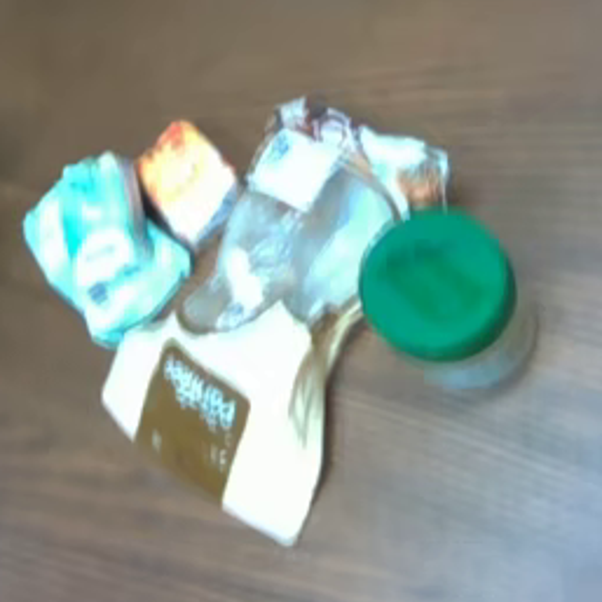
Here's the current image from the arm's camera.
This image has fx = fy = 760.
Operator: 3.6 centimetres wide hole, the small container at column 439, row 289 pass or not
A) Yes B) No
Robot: B
